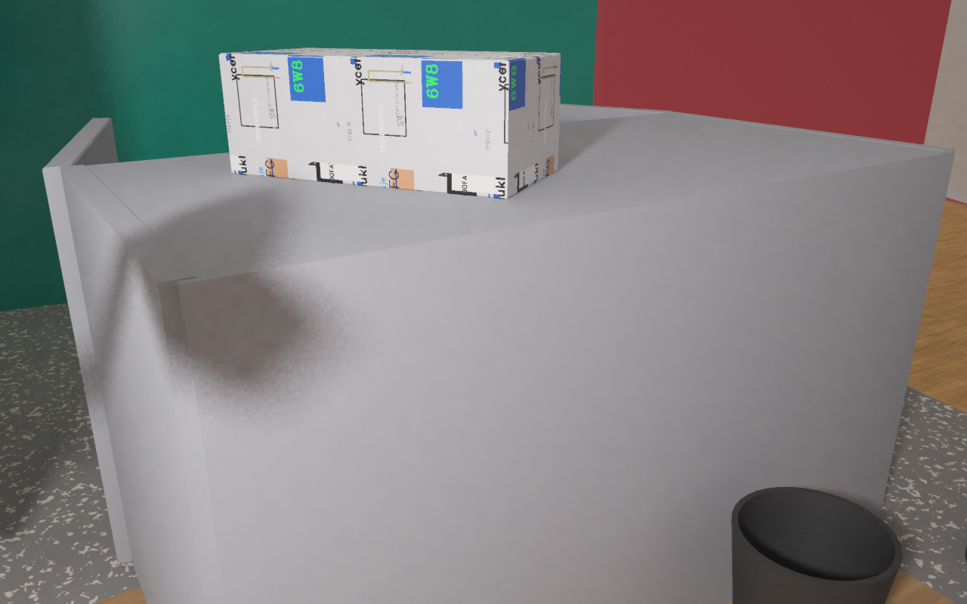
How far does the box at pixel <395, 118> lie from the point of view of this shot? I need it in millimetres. 343 millimeters
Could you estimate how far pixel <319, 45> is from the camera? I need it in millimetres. 975 millimeters
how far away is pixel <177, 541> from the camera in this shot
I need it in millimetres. 299 millimeters
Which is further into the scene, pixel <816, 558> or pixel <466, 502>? pixel <816, 558>
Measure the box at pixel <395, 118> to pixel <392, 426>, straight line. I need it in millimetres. 137 millimeters
